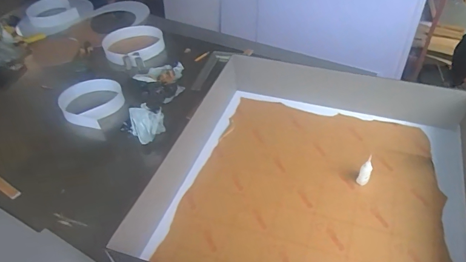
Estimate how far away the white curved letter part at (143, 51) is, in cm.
150.9
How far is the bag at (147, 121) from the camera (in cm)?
111.4
